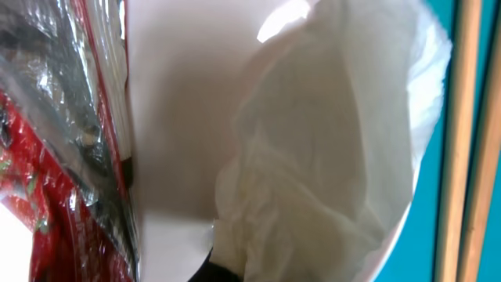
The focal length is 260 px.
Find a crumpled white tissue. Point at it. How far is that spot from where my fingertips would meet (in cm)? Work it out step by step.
Where the fingertips would meet: at (248, 231), depth ≈ 9.5 cm
Crumpled white tissue: at (329, 157), depth ≈ 10.0 cm
Ahead = object depth − fingertip depth = 10.0 − 9.5 = 0.5 cm
Right of the fingertips ≈ 3.2 cm
Down from the fingertips ≈ -2.8 cm
Straight-line distance = √(ahead² + right² + down²) = √(0.5² + 3.2² + (-2.8)²) = 4.3 cm
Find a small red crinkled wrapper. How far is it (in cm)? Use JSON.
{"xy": [54, 157], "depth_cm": 9.5}
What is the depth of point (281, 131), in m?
0.099
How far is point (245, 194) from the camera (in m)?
0.093
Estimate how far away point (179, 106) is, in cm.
10.1
